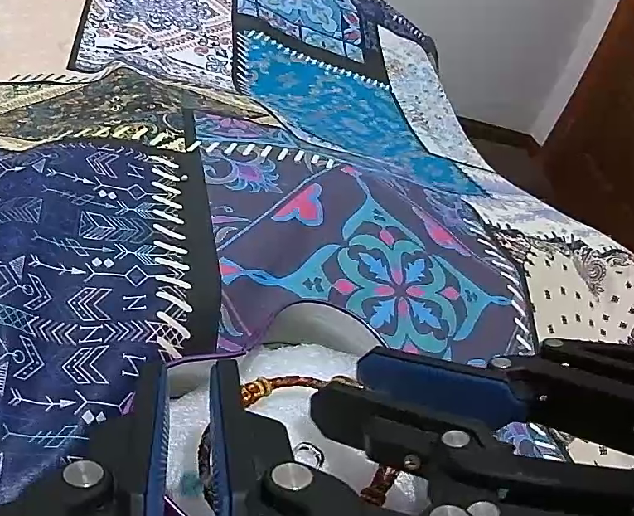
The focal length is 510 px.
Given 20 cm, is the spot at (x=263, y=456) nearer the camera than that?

yes

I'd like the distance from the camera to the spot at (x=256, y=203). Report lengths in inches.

9.6 in

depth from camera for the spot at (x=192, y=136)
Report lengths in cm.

27.3 cm

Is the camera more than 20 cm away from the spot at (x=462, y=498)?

no

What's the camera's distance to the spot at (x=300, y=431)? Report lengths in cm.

15.3 cm

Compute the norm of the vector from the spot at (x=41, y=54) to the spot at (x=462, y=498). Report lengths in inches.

18.4 in

